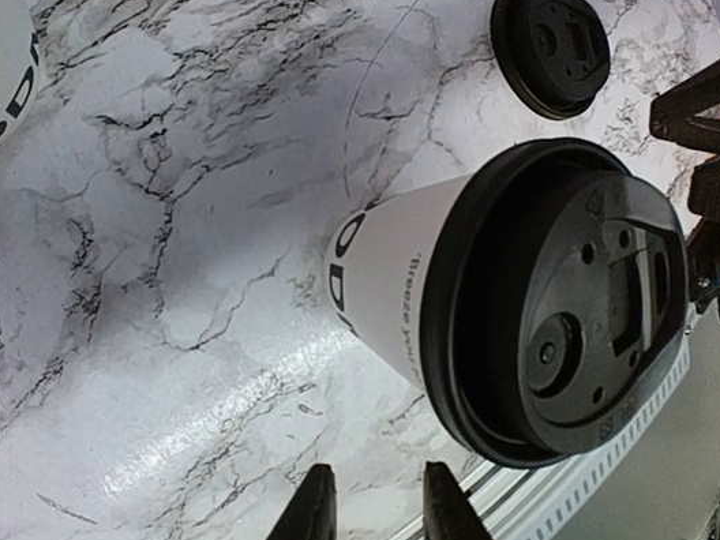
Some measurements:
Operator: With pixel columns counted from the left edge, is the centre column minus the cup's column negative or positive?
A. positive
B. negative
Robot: B
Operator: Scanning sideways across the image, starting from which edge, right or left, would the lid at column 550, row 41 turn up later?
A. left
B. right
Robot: A
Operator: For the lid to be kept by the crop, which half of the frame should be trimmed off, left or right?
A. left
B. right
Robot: A
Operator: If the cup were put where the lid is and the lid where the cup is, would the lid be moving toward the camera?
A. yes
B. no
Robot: A
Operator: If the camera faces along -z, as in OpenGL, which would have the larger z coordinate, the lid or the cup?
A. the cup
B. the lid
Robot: A
